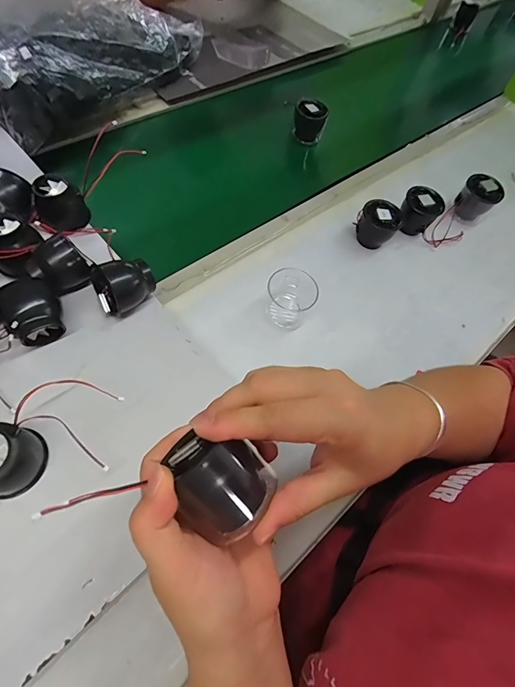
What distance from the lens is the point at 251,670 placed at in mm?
203

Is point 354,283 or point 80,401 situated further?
point 354,283

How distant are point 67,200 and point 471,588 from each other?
0.520m

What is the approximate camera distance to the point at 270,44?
2.460 ft

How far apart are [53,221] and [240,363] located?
283 millimetres

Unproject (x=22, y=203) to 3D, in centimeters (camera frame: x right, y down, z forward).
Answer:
(-27.3, -16.4, 42.2)

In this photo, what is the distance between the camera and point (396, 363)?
1.474ft

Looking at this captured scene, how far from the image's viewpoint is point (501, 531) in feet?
0.766

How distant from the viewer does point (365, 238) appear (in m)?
0.509

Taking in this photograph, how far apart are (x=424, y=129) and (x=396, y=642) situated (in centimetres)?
131.0

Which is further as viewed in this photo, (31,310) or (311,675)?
(31,310)

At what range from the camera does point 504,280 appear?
1.738 ft

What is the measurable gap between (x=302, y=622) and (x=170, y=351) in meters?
0.281

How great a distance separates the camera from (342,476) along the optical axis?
216mm

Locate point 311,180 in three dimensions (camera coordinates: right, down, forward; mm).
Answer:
(105, -316, 687)

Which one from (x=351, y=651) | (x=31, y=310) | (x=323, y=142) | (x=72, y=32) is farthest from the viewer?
(x=323, y=142)

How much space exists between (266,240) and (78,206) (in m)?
0.242

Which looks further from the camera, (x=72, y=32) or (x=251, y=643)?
(x=72, y=32)

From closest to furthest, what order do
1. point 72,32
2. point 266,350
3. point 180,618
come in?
1. point 180,618
2. point 266,350
3. point 72,32

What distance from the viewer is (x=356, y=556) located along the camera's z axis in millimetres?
353

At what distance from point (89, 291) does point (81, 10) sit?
0.483 m

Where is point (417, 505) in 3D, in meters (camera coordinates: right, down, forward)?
(0.127, 0.127, 0.291)

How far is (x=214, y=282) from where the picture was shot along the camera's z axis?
0.460 m
